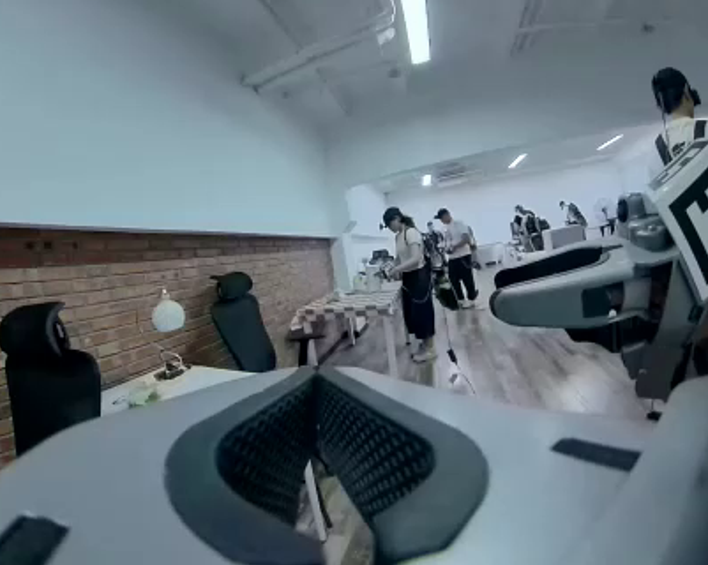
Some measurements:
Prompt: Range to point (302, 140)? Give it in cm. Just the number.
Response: 270

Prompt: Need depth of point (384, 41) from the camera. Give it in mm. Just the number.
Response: 1577

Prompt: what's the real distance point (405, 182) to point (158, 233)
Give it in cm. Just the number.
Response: 506

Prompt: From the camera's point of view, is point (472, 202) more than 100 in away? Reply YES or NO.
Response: YES

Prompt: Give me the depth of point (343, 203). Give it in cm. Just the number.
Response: 340

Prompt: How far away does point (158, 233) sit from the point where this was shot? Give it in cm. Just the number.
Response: 114

